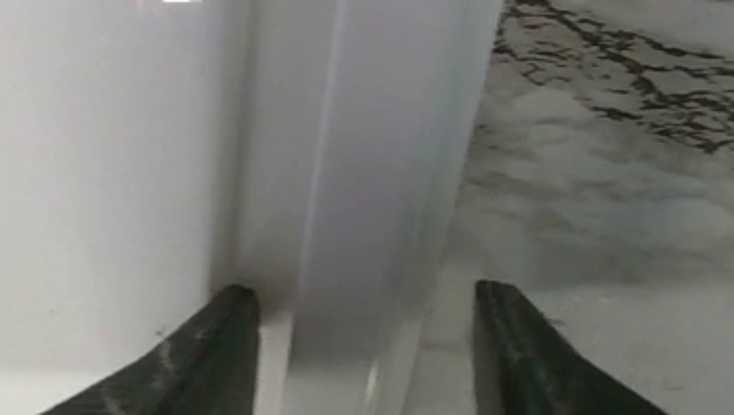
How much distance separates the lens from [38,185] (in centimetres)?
14.7

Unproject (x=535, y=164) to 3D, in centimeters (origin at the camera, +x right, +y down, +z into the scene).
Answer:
(2.6, -0.7, 14.0)

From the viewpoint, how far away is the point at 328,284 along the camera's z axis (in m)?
0.16

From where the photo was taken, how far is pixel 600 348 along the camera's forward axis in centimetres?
16.1

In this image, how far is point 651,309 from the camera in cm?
15.5

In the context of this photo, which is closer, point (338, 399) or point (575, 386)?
point (575, 386)

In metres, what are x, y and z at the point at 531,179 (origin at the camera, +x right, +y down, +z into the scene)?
(0.026, -0.005, 0.142)

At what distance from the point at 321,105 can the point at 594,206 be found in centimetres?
4.6

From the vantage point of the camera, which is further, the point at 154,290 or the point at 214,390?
the point at 154,290

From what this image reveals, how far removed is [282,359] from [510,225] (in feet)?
0.17

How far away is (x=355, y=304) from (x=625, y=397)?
7.1 cm

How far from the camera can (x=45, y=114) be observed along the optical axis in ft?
0.46

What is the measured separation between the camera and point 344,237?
15.0cm

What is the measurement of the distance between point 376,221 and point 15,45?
0.06 m

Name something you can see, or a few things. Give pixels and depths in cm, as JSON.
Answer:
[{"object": "white lid", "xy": [1, 51], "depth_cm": 13.3}]

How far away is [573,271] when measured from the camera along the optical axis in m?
0.15

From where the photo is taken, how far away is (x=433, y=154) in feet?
0.46
